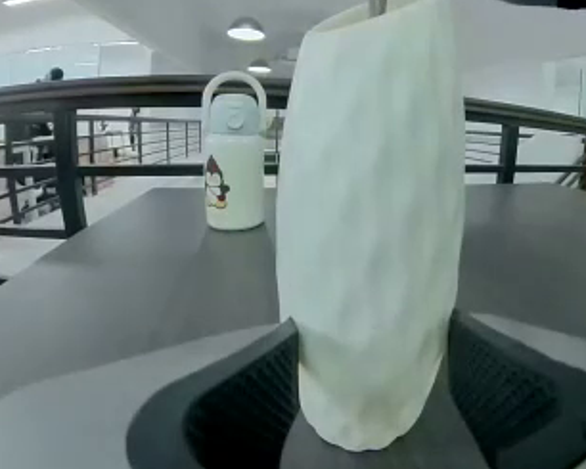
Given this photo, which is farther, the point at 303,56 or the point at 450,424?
the point at 450,424

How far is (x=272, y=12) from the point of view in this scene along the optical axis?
412.6 centimetres

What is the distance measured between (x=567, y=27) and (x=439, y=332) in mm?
4482

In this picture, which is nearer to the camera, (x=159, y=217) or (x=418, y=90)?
(x=418, y=90)

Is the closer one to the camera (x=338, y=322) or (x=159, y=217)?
(x=338, y=322)

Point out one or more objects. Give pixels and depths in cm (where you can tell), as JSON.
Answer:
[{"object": "white lidded bottle", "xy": [230, 178], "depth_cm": 38.6}, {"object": "tall white vase", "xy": [372, 167], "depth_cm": 6.9}, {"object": "dark railing", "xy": [18, 115]}]

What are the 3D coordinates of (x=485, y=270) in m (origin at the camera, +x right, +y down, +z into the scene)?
(0.202, 0.048, 0.268)

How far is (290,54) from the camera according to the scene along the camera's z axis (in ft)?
17.851

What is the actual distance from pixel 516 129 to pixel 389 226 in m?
1.026

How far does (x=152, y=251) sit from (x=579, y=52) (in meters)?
4.428

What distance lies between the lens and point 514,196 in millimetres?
564

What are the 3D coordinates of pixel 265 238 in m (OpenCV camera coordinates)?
(-0.037, 0.005, 0.396)

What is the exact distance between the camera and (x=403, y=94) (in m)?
0.063

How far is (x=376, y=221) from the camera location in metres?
0.073

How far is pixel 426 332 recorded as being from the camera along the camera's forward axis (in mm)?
86

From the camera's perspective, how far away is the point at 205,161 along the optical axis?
0.391 meters

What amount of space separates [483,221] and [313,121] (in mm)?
464

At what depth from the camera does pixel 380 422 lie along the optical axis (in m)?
0.102
